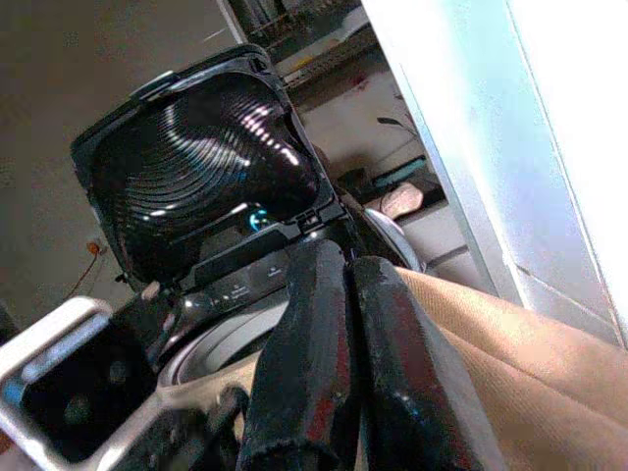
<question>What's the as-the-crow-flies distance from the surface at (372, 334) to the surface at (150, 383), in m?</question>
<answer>0.128 m</answer>
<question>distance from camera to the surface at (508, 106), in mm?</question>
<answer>242 mm</answer>
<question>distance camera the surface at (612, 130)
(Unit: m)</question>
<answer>0.206 m</answer>
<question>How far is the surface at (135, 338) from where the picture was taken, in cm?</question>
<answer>15.7 cm</answer>
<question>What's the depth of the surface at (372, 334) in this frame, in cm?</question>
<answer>6.7 cm</answer>
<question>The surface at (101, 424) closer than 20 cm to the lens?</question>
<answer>Yep</answer>
